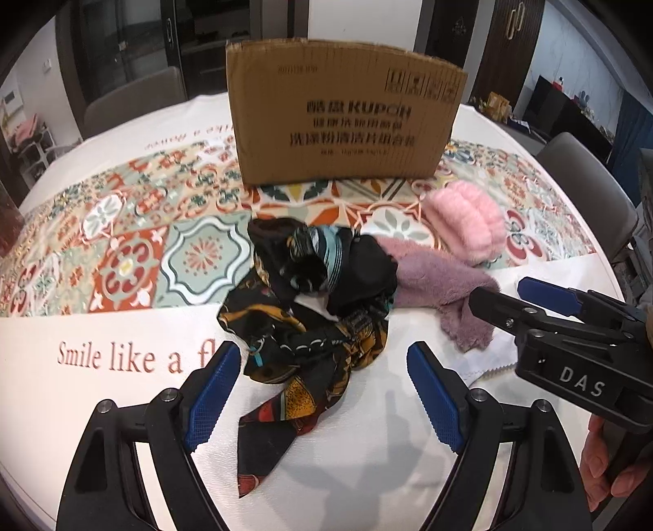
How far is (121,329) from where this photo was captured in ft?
0.539

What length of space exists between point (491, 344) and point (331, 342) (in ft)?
0.453

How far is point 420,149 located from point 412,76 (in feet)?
0.300

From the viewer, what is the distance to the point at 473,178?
31.0 cm

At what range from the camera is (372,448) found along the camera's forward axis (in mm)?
136

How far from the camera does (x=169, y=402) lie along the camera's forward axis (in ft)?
0.222

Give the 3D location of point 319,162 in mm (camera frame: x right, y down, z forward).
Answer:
(-4, -120, 242)

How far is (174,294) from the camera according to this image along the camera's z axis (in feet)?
0.613

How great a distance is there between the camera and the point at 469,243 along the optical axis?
19.0 centimetres

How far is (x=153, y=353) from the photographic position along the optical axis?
15.8 centimetres

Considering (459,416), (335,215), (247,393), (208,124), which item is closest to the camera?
(459,416)

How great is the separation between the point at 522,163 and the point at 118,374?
744mm

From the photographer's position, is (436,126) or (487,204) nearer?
(487,204)

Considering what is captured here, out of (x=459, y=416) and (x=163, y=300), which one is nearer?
(x=459, y=416)

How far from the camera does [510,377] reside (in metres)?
0.160

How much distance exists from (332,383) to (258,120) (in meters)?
0.216

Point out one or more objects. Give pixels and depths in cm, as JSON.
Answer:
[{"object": "cardboard box", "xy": [343, 126], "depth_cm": 20.9}]

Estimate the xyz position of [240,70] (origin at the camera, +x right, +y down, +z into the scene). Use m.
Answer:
(-0.066, -0.166, 0.142)
